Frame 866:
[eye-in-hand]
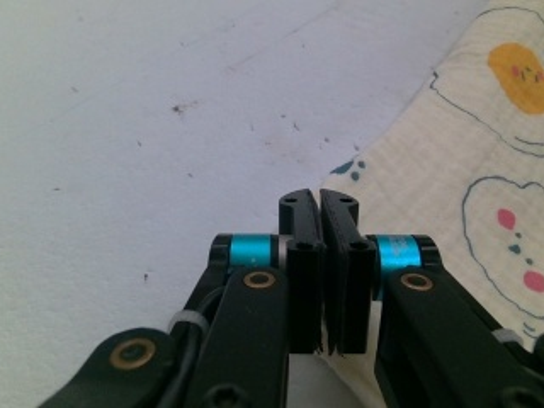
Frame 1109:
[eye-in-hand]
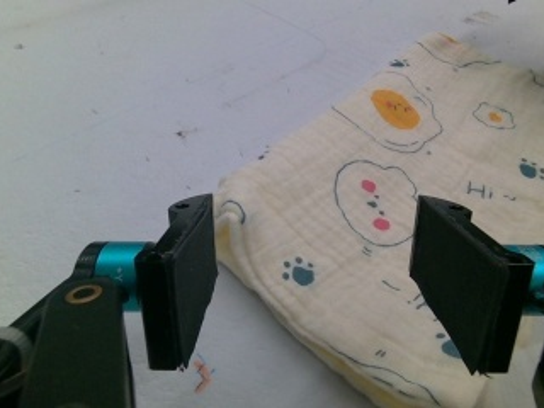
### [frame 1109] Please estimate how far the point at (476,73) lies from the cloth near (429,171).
13.2 centimetres

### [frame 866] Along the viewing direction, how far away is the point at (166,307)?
12.6 centimetres

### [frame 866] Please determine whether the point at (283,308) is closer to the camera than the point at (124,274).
yes

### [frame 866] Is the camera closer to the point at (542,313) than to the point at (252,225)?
yes

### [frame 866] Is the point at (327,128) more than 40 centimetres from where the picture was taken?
no

